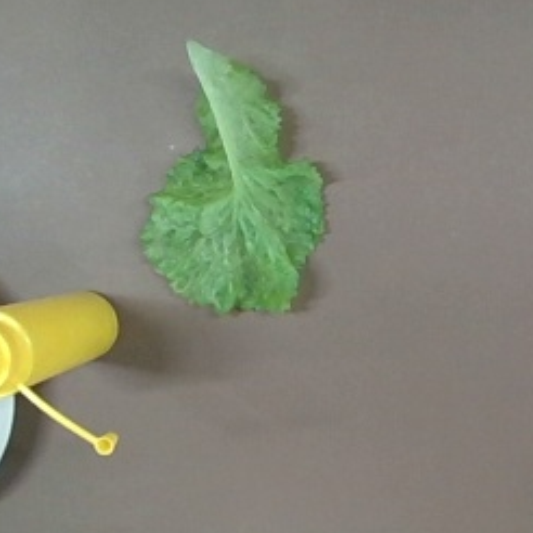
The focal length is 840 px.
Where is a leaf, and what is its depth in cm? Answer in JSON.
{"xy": [237, 222], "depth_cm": 54.4}
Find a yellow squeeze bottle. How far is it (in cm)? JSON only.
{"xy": [1, 352], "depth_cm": 42.3}
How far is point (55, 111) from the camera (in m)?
0.554
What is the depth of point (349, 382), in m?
0.571
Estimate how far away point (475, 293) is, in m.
0.559
